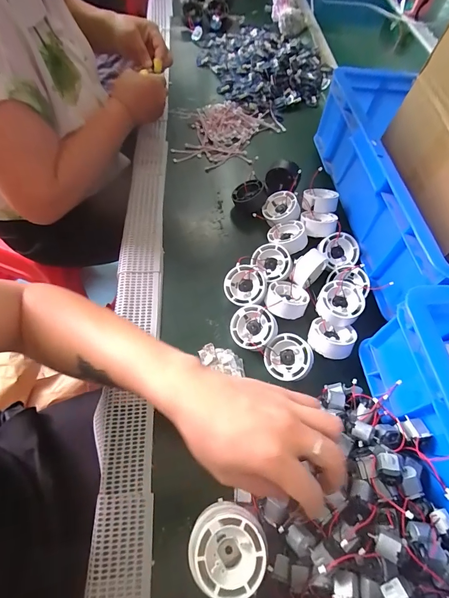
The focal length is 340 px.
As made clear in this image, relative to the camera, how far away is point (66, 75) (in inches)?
20.44

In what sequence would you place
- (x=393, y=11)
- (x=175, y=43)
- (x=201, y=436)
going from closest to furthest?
1. (x=201, y=436)
2. (x=175, y=43)
3. (x=393, y=11)

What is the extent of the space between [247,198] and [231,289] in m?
0.171

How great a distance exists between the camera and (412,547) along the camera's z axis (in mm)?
262

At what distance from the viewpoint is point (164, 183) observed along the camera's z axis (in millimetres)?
595

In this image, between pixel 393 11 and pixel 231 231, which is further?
pixel 393 11

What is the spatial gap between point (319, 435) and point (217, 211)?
396 millimetres

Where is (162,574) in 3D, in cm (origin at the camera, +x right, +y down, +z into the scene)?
(-8.8, 39.0, 47.9)

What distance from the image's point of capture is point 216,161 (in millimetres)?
615

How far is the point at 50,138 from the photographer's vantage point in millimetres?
475

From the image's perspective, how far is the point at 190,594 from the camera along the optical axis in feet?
1.507

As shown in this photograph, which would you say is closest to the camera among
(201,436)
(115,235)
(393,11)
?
(201,436)

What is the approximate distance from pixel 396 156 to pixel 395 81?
119mm

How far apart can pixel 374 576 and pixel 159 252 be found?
1.392 ft

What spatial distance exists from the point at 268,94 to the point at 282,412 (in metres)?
0.659

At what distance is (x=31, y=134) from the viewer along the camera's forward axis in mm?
447

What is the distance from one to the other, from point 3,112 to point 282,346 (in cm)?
43.6

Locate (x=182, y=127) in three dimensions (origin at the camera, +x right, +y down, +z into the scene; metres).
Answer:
(-0.083, -0.334, 0.661)

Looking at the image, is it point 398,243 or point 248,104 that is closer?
point 398,243

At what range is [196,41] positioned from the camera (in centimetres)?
81.0

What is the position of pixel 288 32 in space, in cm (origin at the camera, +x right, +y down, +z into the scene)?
(15.8, -65.5, 83.1)

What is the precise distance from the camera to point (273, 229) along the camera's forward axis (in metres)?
0.506

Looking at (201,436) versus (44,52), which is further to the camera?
(44,52)
